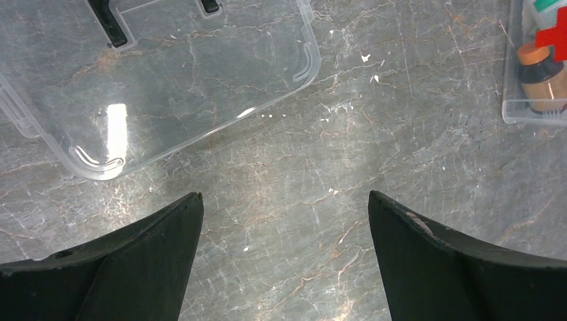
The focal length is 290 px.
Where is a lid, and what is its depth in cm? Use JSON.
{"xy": [532, 55], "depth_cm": 36.6}
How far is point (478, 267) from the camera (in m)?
0.063
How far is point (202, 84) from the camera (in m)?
0.241
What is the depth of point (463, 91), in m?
0.359
